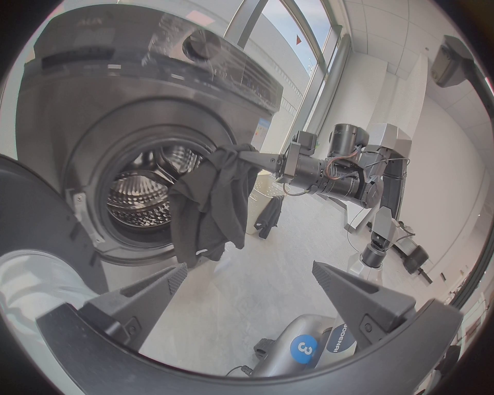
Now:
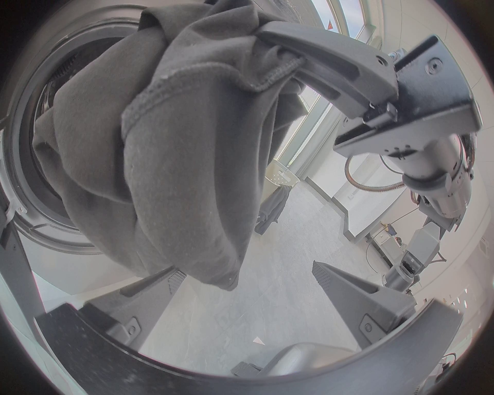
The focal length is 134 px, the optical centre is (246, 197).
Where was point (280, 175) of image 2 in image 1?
[274, 186]
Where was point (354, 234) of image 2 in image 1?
[354, 226]
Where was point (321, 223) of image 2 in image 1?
[320, 221]
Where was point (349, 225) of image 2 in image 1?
[348, 218]
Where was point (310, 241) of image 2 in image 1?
[310, 239]
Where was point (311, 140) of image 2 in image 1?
hidden
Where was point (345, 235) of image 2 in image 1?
[345, 228]
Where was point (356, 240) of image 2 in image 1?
[357, 230]
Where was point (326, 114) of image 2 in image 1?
[309, 121]
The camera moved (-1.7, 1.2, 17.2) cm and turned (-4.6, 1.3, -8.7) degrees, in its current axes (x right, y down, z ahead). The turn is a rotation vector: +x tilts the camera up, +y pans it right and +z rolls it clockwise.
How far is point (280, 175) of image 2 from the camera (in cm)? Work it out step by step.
Match in image 1: (274, 186)
Lens distortion: small
Without the rotation = (274, 186) rotated by (4.6, -1.3, 8.7) degrees = (273, 179)
Shift in x = 273 - 280 = -7 px, too small to triangulate
Depth by eye ≈ 94.9 cm
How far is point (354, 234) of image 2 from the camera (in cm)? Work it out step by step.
Match in image 1: (354, 226)
Lens distortion: too large to triangulate
Depth by eye ≈ 140.7 cm
